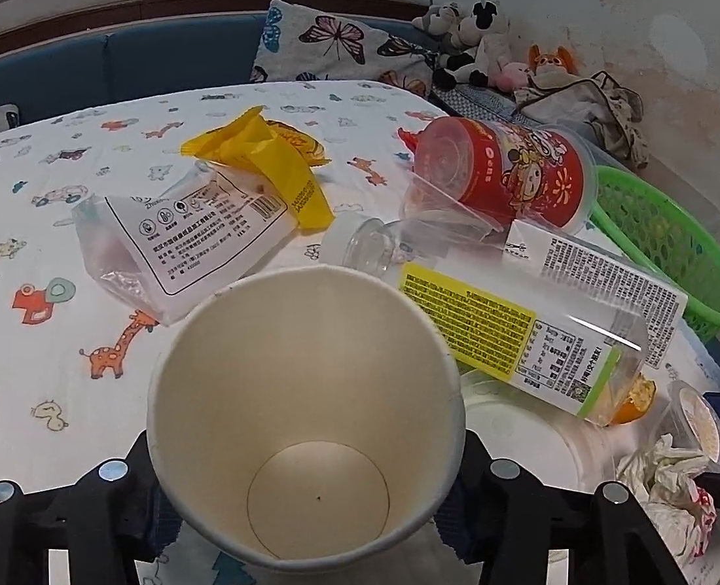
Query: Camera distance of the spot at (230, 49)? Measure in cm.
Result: 101.0
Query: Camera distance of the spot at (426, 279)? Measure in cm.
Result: 16.8
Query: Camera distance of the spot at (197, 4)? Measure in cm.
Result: 109.3
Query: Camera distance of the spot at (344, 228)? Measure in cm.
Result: 20.0
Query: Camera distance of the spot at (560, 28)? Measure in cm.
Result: 97.3
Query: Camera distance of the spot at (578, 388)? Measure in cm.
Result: 14.1
